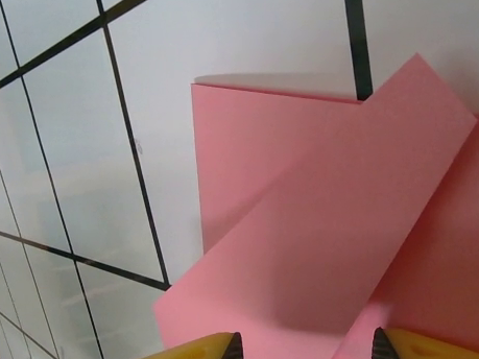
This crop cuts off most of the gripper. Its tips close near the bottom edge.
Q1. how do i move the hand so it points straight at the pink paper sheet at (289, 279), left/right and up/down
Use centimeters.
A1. 0.4cm left, then 1.1cm up

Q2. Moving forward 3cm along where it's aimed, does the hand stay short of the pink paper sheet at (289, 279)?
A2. no

